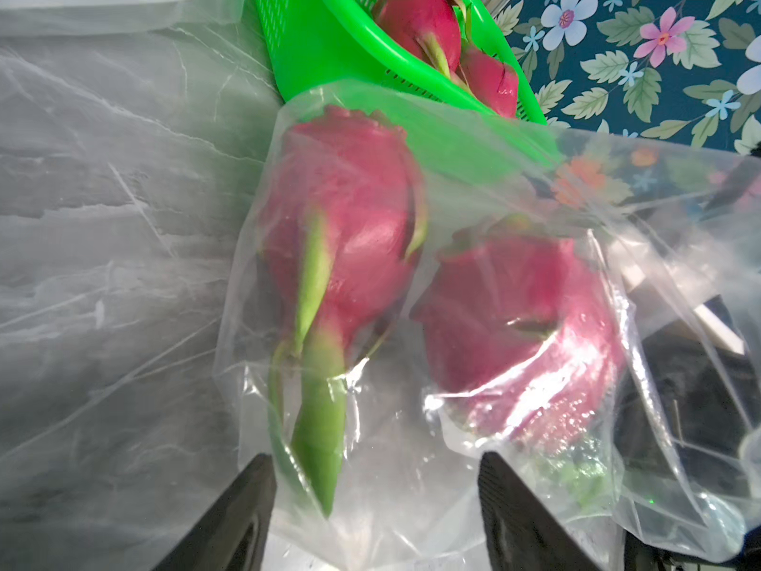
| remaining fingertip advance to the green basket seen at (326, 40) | 17 cm |
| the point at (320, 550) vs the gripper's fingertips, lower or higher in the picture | lower |
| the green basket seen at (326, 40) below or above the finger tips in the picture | above |
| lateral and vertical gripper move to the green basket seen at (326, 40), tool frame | 3 cm to the left, 13 cm up |
